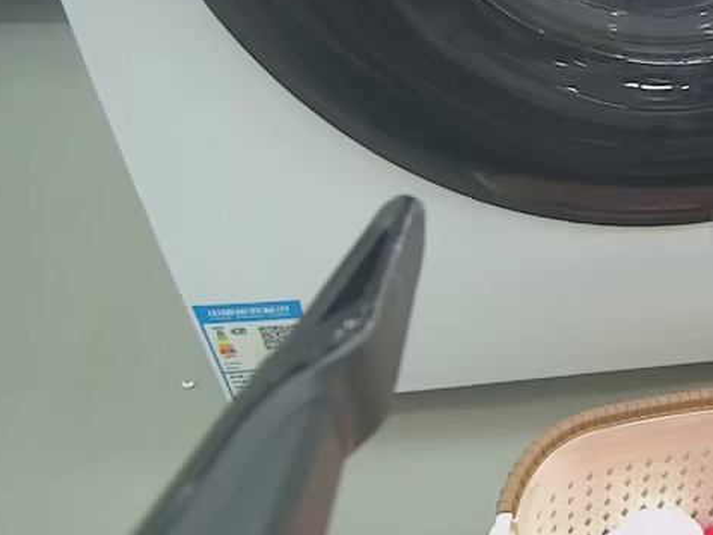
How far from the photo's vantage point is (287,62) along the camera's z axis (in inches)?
14.21

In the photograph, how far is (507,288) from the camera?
0.476 meters

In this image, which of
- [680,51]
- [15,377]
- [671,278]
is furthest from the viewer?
[15,377]

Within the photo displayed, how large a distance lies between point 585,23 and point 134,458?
46.3 cm

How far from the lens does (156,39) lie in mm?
380

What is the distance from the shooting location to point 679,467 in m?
0.434

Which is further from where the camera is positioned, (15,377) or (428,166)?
(15,377)

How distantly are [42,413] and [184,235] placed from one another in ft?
0.918

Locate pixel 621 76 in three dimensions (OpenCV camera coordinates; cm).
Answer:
(13.7, -10.1, 36.3)

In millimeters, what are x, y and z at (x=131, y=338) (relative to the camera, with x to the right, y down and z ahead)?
(-186, 59, 721)

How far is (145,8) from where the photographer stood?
1.213 ft

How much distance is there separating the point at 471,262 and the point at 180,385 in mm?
311

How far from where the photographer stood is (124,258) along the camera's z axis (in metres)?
0.799

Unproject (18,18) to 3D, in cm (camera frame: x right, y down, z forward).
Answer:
(-50.2, -38.3, 125.6)

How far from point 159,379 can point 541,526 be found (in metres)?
0.366

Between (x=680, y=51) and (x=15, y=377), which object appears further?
(x=15, y=377)

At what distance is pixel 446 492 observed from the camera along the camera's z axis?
1.848 ft

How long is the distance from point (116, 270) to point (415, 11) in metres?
0.516

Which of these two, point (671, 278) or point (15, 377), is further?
point (15, 377)

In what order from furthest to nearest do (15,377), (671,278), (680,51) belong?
(15,377), (671,278), (680,51)

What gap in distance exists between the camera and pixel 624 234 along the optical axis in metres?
0.431

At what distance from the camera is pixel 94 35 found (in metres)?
0.384

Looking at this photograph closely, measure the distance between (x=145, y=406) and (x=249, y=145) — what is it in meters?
0.317
